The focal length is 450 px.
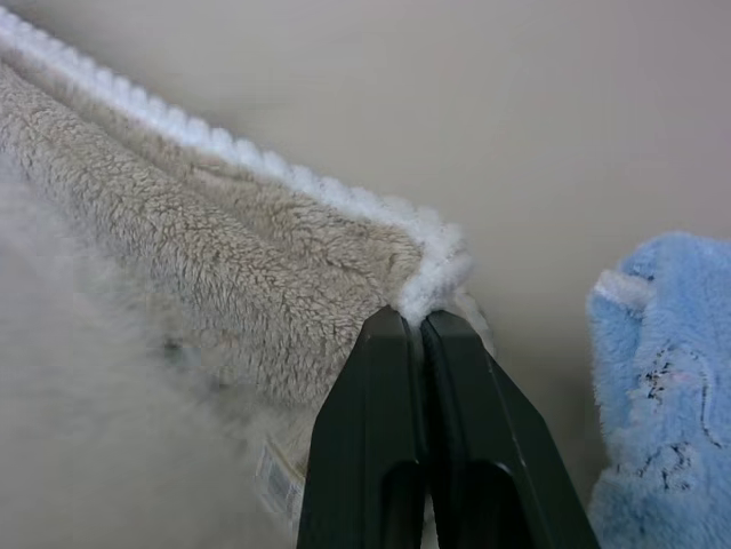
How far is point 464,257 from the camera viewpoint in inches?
3.81

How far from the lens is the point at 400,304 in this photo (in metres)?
0.09

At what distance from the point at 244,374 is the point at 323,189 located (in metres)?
0.05

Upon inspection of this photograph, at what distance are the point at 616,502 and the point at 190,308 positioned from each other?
0.337 feet

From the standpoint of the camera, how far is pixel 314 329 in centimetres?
9.9

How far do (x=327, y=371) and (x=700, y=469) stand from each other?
7.2cm

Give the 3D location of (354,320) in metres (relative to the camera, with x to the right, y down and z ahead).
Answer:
(-0.001, 0.010, 0.097)

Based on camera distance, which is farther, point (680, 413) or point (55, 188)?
point (55, 188)

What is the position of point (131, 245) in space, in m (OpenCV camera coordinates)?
(-0.060, -0.007, 0.118)

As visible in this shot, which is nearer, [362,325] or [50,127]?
[362,325]

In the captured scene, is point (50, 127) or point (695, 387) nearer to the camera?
point (695, 387)

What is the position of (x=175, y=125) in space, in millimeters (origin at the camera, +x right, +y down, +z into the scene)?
(-52, -42, 127)

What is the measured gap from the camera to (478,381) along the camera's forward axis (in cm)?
7.1

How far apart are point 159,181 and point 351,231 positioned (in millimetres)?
53

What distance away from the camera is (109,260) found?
12.6 cm

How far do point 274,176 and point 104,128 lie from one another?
0.06 m

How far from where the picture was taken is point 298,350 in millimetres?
102

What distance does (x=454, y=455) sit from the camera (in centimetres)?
6.2

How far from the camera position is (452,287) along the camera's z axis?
95 millimetres

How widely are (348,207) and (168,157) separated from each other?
2.18 inches

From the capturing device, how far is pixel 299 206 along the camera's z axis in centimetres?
11.2
